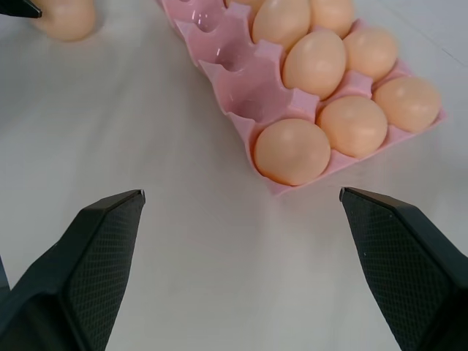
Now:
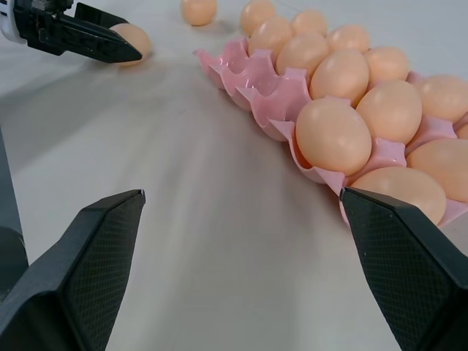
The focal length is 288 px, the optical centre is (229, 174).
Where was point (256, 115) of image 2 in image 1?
[191, 53]
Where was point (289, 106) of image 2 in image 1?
[229, 45]
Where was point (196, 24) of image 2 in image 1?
out of view
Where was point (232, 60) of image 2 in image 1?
out of view
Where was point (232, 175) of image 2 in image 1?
[165, 111]
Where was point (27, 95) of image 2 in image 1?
out of view
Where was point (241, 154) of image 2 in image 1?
[178, 91]
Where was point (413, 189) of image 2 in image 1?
[305, 142]
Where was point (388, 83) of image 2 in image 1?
[319, 33]
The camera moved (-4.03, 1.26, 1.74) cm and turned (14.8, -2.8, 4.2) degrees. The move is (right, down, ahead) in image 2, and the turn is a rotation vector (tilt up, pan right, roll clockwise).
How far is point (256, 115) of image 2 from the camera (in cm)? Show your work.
Match in image 1: (191, 53)
Lens distortion: small
With the camera's turn undone = (191, 53) rotated by (-14.8, 2.8, -4.2) degrees = (202, 136)
Shift in x = 202 − 256 = -54 px
Pixels from centre = 202 − 229 = -27 px
Depth = (focal length × move right − pixels from centre × move ahead) ÷ shift = (288 × (-4.03) − (-27) × 1.74) ÷ (-54) = (-1160.64 − (-46.98)) ÷ (-54) = -1113.66 ÷ (-54) = 20.6 cm
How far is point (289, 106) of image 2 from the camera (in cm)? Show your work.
Match in image 1: (229, 45)
Lens distortion: small
With the camera's turn undone = (229, 45) rotated by (-14.8, 2.8, -4.2) degrees = (236, 126)
Shift in x = 236 − 289 = -53 px
Pixels from centre = 236 − 229 = 7 px
Depth = (focal length × move right − pixels from centre × move ahead) ÷ shift = (288 × (-4.03) − 7 × 1.74) ÷ (-53) = (-1160.64 − 12.18) ÷ (-53) = -1172.82 ÷ (-53) = 22.1 cm
